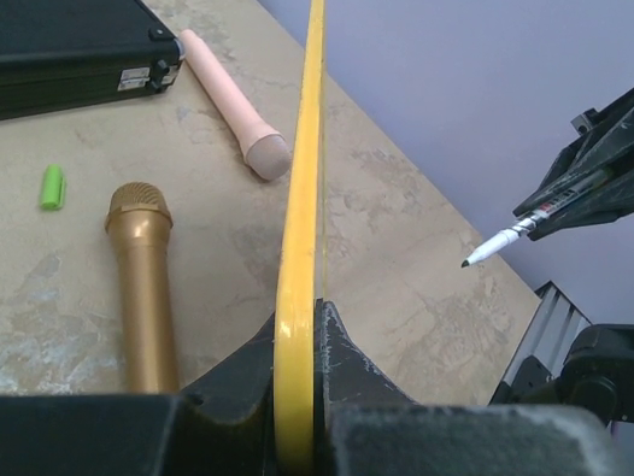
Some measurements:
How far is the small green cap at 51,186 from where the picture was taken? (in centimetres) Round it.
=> 37 centimetres
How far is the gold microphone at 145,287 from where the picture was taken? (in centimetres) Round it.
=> 34 centimetres
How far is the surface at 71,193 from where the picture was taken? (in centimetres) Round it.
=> 39 centimetres
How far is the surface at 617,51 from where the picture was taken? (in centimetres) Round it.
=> 57 centimetres
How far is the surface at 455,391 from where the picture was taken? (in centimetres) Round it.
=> 48 centimetres
